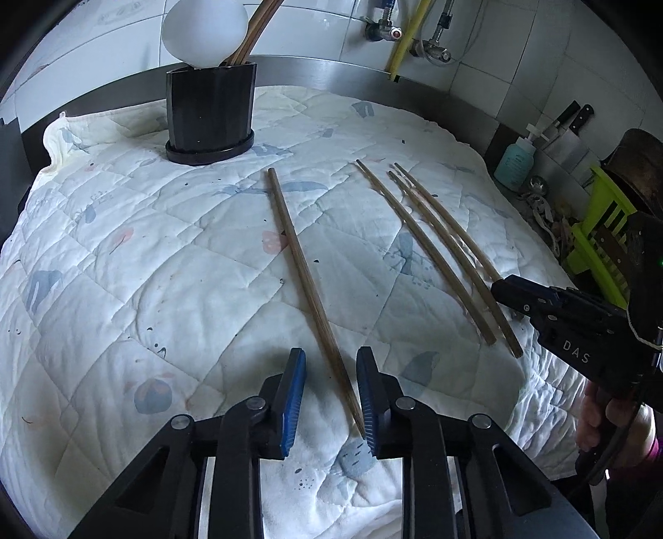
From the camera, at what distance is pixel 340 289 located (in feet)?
0.534

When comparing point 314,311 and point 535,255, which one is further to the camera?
point 535,255

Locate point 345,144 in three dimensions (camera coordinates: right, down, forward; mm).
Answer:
(19, -200, 317)

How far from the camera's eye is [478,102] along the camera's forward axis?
42.1 centimetres

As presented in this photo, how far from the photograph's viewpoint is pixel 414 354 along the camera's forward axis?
5.68 inches

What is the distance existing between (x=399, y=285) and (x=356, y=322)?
4.7 centimetres

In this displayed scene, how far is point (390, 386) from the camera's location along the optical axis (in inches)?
3.44

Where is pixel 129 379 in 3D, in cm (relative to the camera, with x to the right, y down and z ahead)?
(-10.9, 4.9, 9.9)

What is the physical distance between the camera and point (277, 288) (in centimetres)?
15.4

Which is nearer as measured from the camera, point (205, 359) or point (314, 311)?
point (205, 359)

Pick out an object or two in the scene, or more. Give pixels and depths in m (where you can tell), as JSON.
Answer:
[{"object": "white spoon", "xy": [203, 32]}, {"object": "green rack", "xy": [600, 236]}, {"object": "black holder", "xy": [209, 111], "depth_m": 0.192}, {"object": "quilted white cloth", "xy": [124, 270], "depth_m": 0.136}]

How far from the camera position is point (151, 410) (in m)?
0.094

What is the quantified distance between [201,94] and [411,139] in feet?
1.184

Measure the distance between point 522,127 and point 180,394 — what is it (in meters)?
0.848

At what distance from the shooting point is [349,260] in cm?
18.0

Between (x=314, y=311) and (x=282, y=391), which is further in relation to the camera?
(x=314, y=311)

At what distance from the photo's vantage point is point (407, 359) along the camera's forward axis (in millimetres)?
142

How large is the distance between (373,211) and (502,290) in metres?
0.132
